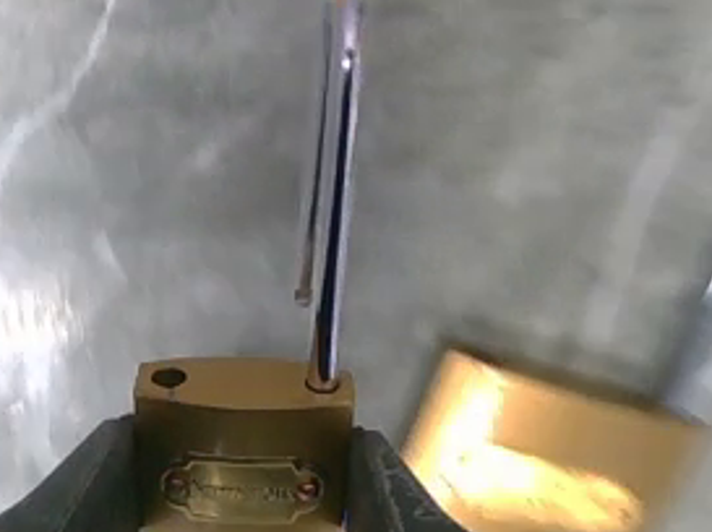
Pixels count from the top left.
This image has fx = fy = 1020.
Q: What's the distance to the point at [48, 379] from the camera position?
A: Approximately 0.220 metres.
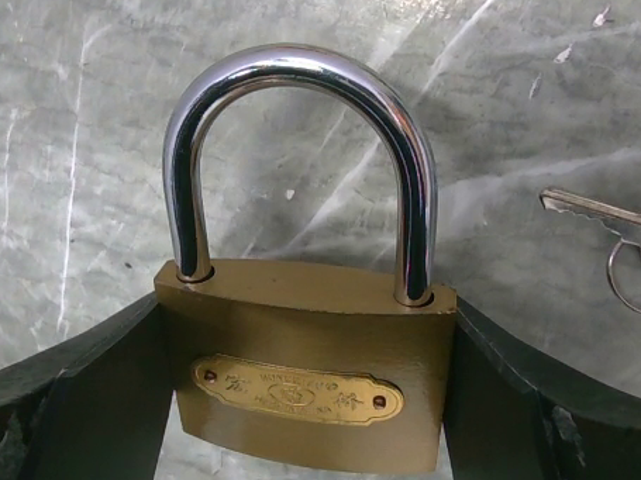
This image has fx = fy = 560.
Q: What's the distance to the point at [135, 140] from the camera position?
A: Approximately 0.157 metres.
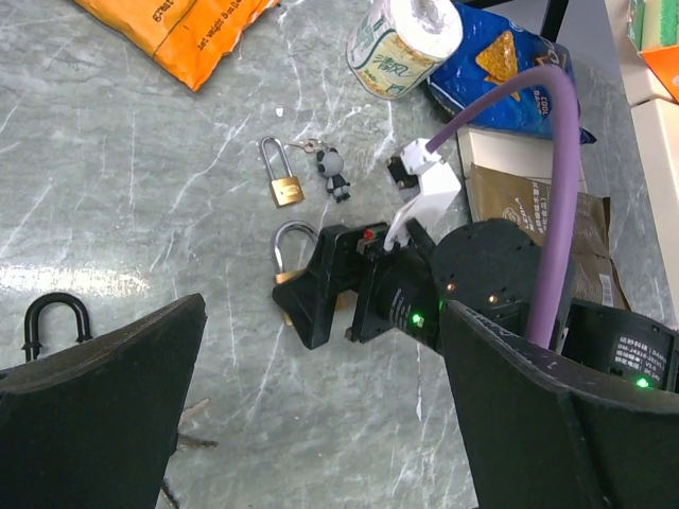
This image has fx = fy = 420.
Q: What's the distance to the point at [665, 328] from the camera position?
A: Approximately 0.237 metres.
